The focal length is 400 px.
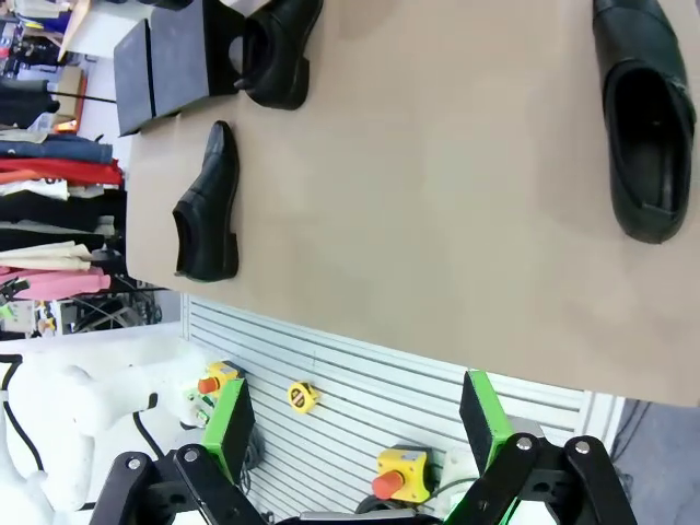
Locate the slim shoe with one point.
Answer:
(645,121)

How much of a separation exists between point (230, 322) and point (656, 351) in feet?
2.781

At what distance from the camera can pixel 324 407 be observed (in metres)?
0.734

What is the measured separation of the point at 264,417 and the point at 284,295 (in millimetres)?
418

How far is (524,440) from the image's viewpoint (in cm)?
9.5

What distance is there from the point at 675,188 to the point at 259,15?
51.8cm

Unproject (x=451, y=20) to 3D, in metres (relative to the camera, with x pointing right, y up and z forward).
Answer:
(0.117, 0.289, 0.389)

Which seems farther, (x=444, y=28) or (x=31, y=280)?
(x=31, y=280)

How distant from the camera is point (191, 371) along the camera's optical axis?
36.37 inches

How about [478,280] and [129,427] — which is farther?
[129,427]

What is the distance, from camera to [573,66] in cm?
31.3

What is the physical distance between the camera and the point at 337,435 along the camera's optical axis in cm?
71.8

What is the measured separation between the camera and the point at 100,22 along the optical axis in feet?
5.590

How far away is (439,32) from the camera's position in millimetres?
401

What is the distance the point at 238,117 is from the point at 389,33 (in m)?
0.312

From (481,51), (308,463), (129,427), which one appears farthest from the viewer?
(129,427)

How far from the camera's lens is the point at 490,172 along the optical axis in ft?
1.251

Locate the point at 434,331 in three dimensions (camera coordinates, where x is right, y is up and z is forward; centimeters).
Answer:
(9.4, -7.1, 43.4)
